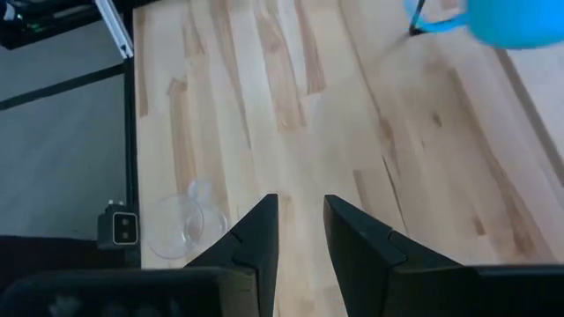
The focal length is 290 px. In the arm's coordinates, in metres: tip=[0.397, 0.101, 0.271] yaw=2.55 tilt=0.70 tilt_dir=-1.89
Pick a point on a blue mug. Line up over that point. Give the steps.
Blue mug: at (509, 23)
Going straight down, the gripper lands at: (337, 237)
Error right in the image ~ 0.118 m
Error up in the image ~ 0.114 m
Image right, in the arm's axes = (cos(yaw), sin(yaw)) = (cos(2.55), sin(2.55)) = (-0.830, 0.558)
Image up, in the arm's axes = (-sin(yaw), cos(yaw)) = (-0.558, -0.830)
Move = error right * image right + error up * image up = 0.118 * (-0.830, 0.558) + 0.114 * (-0.558, -0.830) = (-0.162, -0.029) m
Goal = tip + move = (0.397, 0.101) + (-0.162, -0.029) = (0.235, 0.072) m
Length of the move = sqrt((-0.162)**2 + (-0.029)**2) = 0.165 m
Lined up to begin with (within 0.02 m)? 0.165 >= 0.02, so no
